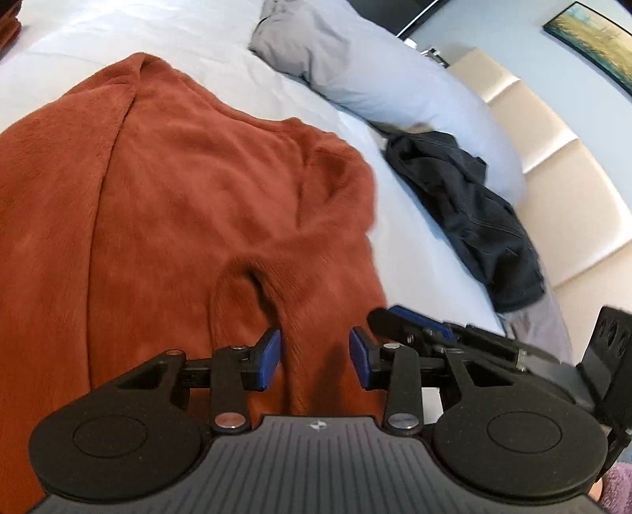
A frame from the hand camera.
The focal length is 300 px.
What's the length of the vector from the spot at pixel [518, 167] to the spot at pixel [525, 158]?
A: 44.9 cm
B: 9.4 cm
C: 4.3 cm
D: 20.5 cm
D: 20.5 cm
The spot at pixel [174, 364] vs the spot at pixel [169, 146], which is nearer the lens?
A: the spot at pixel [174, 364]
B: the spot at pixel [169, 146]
A: the spot at pixel [174, 364]
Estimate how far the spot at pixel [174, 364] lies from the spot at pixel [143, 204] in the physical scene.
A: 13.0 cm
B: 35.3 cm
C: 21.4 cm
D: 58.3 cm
A: 13.0 cm
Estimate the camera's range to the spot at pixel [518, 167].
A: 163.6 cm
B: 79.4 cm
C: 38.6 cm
B: 79.4 cm
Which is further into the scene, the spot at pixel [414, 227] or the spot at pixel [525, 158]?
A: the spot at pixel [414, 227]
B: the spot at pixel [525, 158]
B: the spot at pixel [525, 158]
